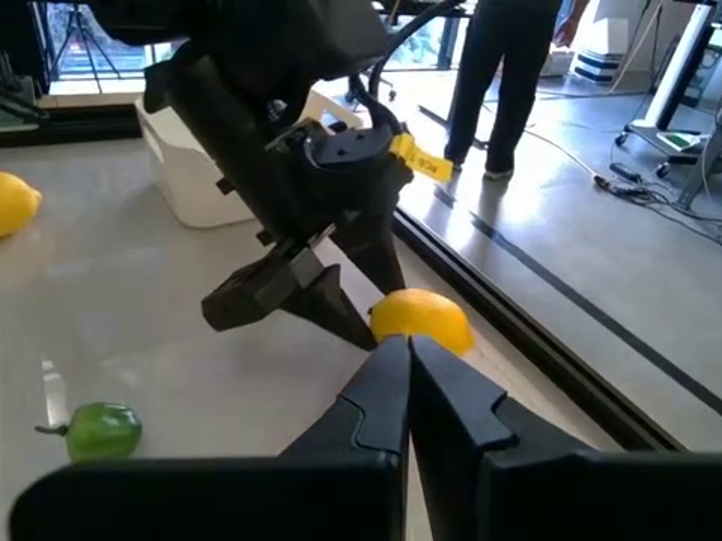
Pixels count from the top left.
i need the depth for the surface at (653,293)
Approx. 198.4cm.
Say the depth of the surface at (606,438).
Approx. 31.0cm.
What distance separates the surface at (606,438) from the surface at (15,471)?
Approx. 34.0cm.
